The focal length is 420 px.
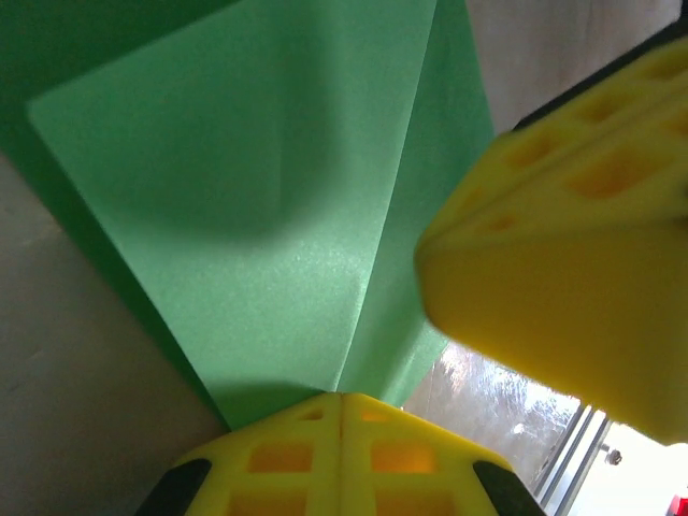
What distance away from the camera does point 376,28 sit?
8.3 centimetres

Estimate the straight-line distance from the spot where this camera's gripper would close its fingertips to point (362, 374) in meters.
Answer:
0.011

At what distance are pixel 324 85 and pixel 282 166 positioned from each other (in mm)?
17

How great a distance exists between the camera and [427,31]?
0.305ft

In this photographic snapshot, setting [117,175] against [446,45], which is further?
[446,45]

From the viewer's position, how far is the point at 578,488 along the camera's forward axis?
0.246 meters

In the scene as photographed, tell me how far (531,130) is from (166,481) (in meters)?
0.085

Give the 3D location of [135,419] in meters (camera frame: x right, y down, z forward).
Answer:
(-0.031, 0.025, 0.066)

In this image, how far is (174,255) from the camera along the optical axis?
6.5cm

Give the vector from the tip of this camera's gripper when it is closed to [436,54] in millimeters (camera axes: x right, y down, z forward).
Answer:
(22, -82, 3)

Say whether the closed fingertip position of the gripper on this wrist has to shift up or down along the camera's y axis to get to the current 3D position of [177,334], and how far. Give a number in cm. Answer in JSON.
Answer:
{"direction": "up", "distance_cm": 2.2}

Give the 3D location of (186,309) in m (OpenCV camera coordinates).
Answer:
(-0.024, 0.008, 0.068)

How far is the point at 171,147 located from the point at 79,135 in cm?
1.2

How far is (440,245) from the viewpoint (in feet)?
0.212

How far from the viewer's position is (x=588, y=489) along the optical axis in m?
0.260

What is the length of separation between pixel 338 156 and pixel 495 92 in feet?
0.196

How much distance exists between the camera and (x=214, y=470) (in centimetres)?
6.2

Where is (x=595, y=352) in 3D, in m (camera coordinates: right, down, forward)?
(0.033, 0.012, 0.053)

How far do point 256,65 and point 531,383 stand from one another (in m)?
0.159

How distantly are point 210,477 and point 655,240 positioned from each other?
6.3 cm

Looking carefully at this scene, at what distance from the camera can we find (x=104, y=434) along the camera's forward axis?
0.207ft

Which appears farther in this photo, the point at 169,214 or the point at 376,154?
the point at 376,154

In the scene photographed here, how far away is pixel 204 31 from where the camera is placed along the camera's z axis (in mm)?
62

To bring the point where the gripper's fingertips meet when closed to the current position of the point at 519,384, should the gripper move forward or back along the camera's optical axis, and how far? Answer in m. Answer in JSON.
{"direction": "forward", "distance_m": 0.069}
